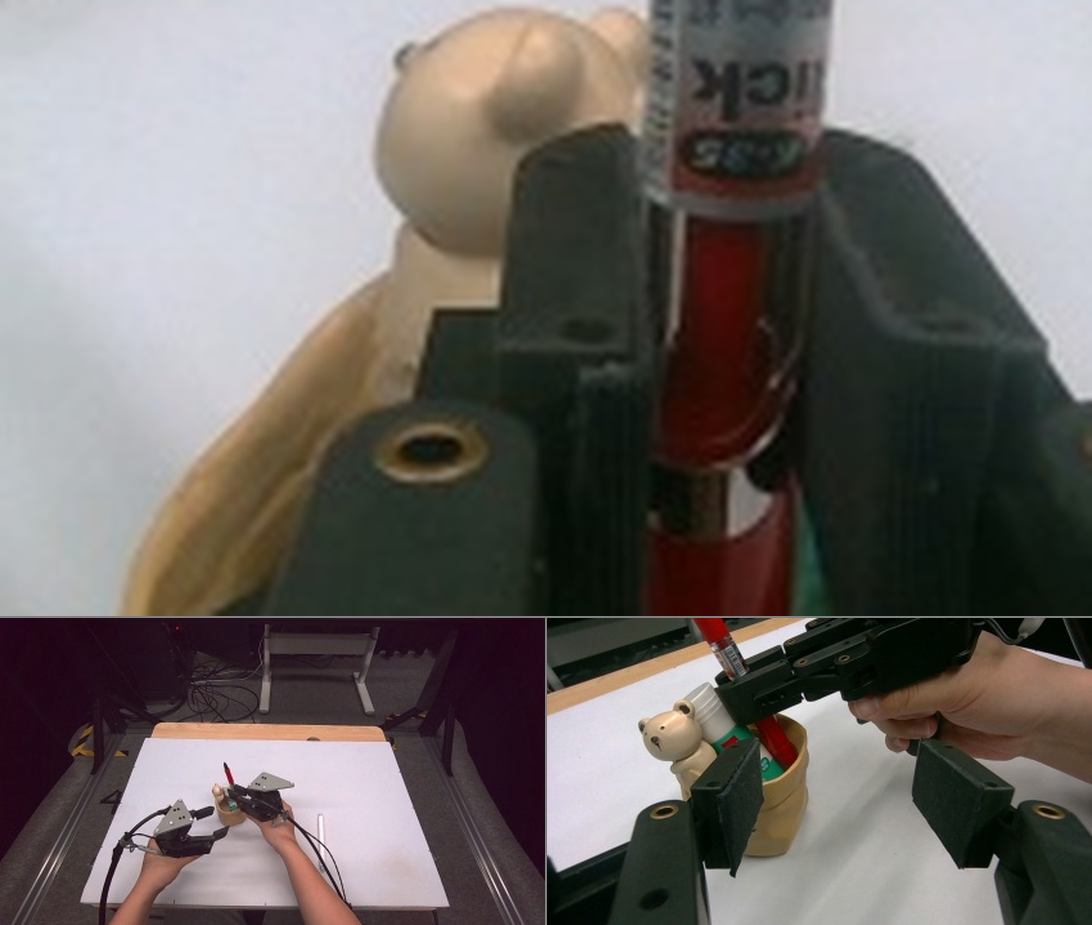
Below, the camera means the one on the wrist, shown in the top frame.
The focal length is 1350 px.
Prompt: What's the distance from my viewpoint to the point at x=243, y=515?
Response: Approximately 4.9 inches.

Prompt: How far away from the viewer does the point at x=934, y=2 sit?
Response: Approximately 12.6 inches.

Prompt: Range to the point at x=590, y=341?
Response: Approximately 2.8 inches.

